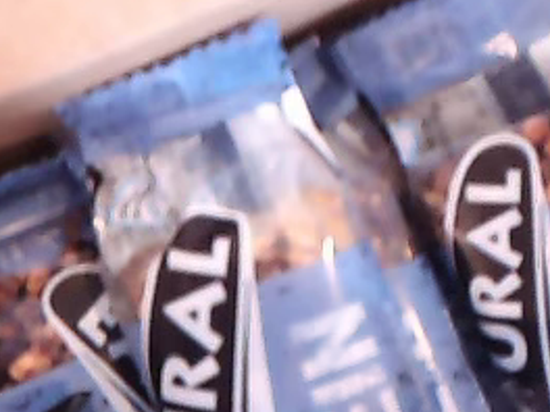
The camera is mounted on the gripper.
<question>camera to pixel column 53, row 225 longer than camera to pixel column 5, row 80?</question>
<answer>Yep.</answer>
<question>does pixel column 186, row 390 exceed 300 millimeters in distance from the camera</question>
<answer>Nope.</answer>
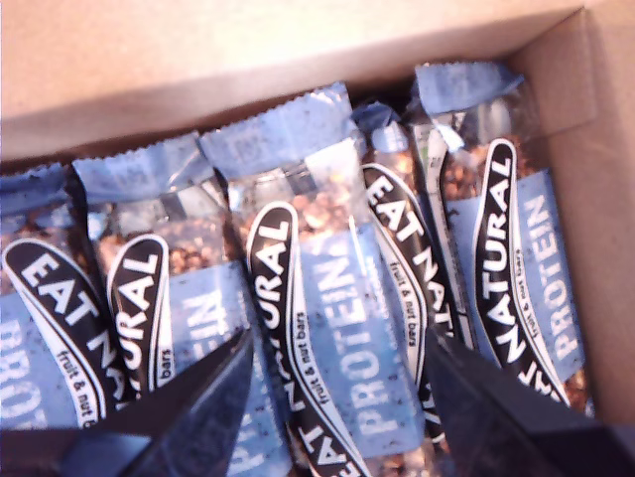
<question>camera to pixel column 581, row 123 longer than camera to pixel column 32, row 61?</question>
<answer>Yep.</answer>
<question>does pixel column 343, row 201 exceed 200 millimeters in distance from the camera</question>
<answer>Nope.</answer>
